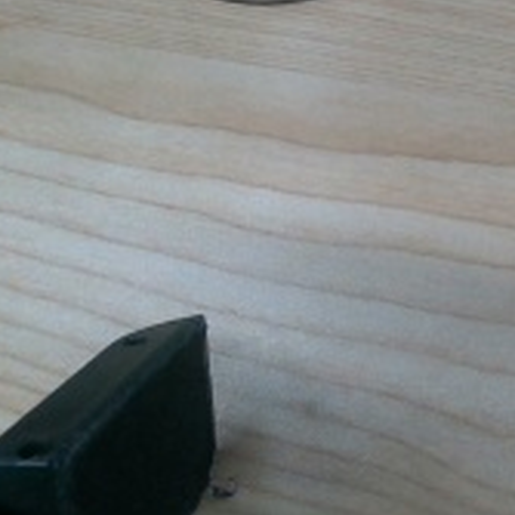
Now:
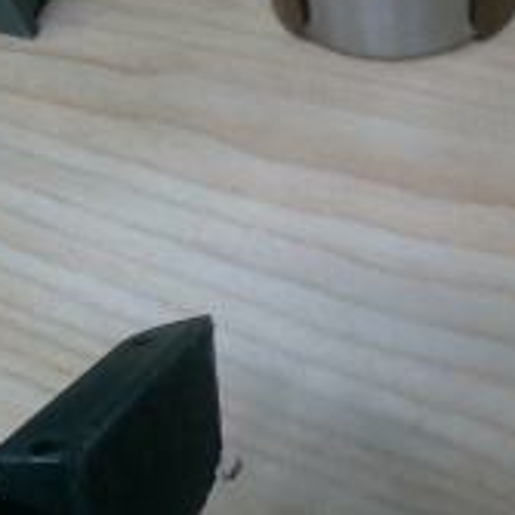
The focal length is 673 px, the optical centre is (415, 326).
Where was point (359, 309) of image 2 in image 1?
[242, 281]
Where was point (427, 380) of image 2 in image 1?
[321, 355]
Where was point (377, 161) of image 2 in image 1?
[259, 115]
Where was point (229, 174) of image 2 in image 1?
[90, 138]
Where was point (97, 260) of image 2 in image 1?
out of view
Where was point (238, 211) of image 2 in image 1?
[101, 179]
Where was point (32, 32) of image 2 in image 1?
out of view
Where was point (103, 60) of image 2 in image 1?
out of view
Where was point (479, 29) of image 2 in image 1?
out of view
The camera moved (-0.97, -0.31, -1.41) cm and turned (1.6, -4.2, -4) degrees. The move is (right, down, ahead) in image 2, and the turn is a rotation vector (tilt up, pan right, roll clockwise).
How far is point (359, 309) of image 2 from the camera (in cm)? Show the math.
Match in image 1: (242, 281)
Lens distortion: small
Without the rotation = (242, 281) rotated by (-1.6, 4.2, 4) degrees = (297, 290)
Shift in x = 297 - 359 = -62 px
Pixels from centre = 297 - 415 = -118 px
Depth = (focal length × move right - pixels from centre × move ahead) / shift = (673 × (-0.97) - (-118) × (-1.41)) / (-62) = (-652.81 - 166.38) / (-62) = -819.19 / (-62) = 13.2 cm
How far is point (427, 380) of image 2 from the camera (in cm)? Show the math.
Match in image 1: (321, 355)
Lens distortion: small
Without the rotation = (321, 355) rotated by (-1.6, 4.2, 4) degrees = (368, 369)
Shift in x = 368 - 427 = -59 px
Pixels from centre = 368 - 415 = -47 px
Depth = (focal length × move right - pixels from centre × move ahead) / shift = (673 × (-0.97) - (-47) × (-1.41)) / (-59) = (-652.81 - 66.27) / (-59) = -719.08 / (-59) = 12.2 cm
